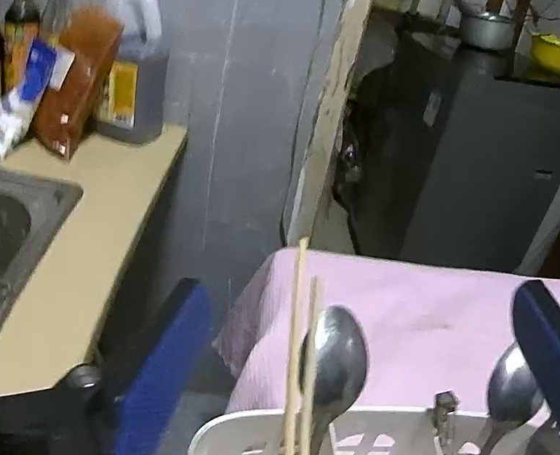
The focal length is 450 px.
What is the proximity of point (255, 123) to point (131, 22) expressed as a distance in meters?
0.27

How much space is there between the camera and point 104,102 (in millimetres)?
603

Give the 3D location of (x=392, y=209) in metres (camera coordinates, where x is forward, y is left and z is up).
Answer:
(1.426, -0.364, 0.055)

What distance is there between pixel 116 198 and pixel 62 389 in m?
0.48

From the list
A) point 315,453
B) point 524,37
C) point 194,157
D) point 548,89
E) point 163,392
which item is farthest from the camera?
point 524,37

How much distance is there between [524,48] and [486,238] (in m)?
0.67

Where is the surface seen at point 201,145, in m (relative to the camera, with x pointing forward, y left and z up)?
(0.746, 0.135, 0.135)

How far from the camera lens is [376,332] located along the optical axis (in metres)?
0.42

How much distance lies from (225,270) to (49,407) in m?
0.83

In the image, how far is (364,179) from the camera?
1.72 metres

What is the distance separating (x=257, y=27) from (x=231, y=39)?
45 millimetres

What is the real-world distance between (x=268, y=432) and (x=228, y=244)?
2.171 feet

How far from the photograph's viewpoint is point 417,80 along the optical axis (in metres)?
1.26

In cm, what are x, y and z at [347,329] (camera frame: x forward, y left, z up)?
(22.3, -3.3, -5.2)

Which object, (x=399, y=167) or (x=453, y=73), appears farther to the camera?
(x=399, y=167)

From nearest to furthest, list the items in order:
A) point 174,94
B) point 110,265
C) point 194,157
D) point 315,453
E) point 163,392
point 163,392 < point 315,453 < point 110,265 < point 174,94 < point 194,157

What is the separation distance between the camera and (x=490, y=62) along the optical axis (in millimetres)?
1122

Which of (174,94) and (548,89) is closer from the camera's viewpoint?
(174,94)

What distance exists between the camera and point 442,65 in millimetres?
1114

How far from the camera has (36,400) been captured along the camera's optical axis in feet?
0.26

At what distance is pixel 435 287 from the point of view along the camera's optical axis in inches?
19.26

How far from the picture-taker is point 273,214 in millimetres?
828

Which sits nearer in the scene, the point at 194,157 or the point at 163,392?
the point at 163,392
